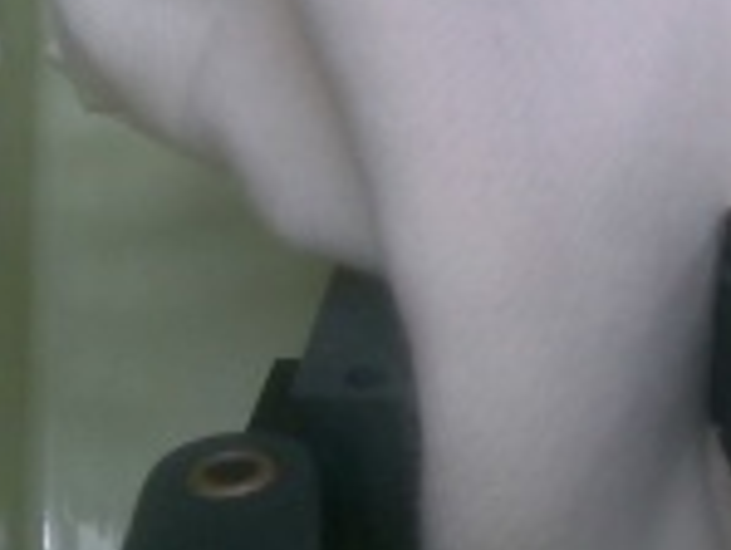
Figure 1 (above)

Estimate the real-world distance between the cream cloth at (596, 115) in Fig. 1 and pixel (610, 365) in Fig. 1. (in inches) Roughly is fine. The actual distance between the cream cloth at (596, 115) in Fig. 1 and pixel (610, 365) in Fig. 1 is close to 1 inch.
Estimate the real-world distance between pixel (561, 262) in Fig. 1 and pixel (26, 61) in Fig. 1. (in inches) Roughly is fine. The distance of pixel (561, 262) in Fig. 1 from pixel (26, 61) in Fig. 1 is about 5 inches.
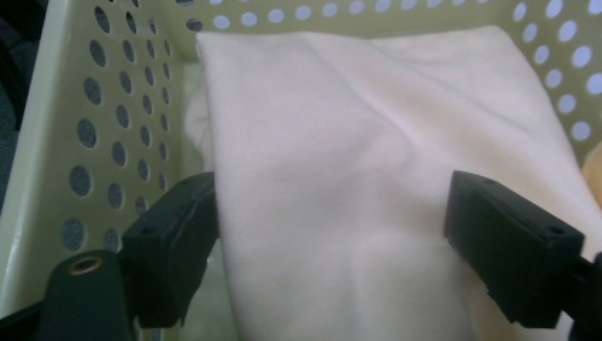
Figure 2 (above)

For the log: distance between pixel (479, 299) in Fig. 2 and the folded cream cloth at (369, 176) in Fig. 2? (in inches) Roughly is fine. Measured in 3D, the distance from pixel (479, 299) in Fig. 2 to the folded cream cloth at (369, 176) in Fig. 2 is 2 inches.
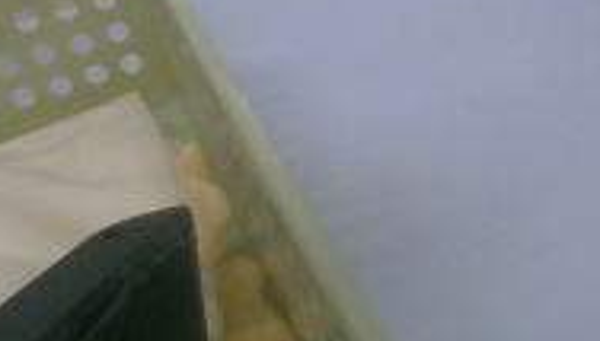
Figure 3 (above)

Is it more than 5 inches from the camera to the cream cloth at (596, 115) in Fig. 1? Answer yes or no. no
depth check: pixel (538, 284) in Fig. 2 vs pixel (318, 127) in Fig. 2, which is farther Between pixel (538, 284) in Fig. 2 and pixel (318, 127) in Fig. 2, the object deeper in the scene is pixel (318, 127) in Fig. 2.
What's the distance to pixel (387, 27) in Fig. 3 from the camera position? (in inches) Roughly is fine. Pixel (387, 27) in Fig. 3 is at a depth of 14 inches.
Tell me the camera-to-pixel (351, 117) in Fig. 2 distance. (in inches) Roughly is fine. Measured from the camera, pixel (351, 117) in Fig. 2 is 4 inches away.
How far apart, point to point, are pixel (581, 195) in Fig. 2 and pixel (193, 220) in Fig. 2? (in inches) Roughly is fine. Between pixel (581, 195) in Fig. 2 and pixel (193, 220) in Fig. 2, the distance is 5 inches.
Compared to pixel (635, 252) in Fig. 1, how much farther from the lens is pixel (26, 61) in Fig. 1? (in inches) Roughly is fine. Subtracting the depth of pixel (635, 252) in Fig. 1 from that of pixel (26, 61) in Fig. 1 gives 3 inches.
